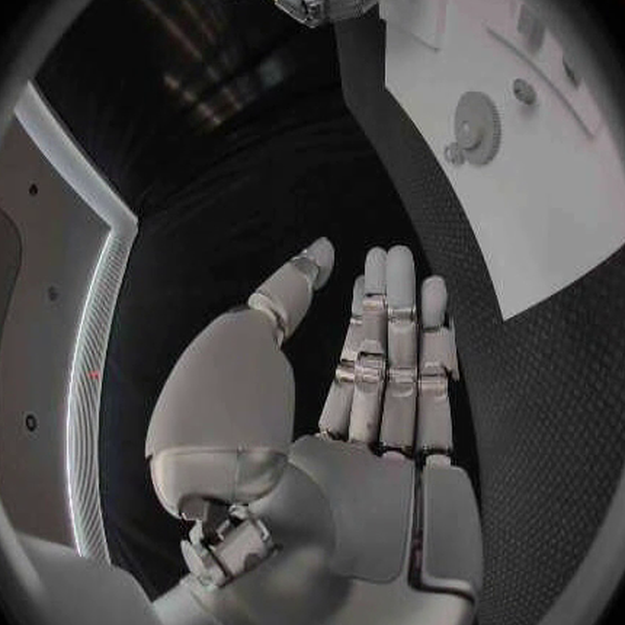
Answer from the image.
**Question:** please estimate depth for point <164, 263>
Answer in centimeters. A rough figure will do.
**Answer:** 109 cm

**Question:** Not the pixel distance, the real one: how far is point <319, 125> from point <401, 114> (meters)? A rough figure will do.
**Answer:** 1.20 m

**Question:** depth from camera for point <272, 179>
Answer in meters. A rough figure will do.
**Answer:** 1.08 m

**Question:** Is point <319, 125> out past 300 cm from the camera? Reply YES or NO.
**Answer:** NO

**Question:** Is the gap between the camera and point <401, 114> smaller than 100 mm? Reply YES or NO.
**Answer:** NO

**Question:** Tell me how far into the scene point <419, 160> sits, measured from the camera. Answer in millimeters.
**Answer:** 262 mm

